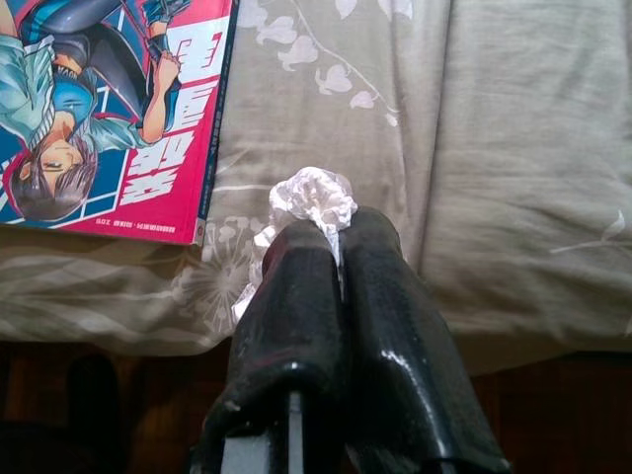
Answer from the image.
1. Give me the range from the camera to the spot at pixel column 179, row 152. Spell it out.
twenty-five centimetres
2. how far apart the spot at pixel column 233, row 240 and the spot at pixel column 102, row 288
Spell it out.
ten centimetres
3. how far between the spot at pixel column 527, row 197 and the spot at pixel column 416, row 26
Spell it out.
fourteen centimetres
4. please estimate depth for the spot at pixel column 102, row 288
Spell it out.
twenty-seven centimetres
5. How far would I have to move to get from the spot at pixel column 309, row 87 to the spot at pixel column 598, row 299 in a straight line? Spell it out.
twenty-five centimetres
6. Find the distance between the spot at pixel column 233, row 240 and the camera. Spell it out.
twenty-six centimetres
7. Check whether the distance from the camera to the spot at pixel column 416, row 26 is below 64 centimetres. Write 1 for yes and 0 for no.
1
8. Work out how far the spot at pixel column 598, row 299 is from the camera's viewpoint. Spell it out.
twenty-eight centimetres
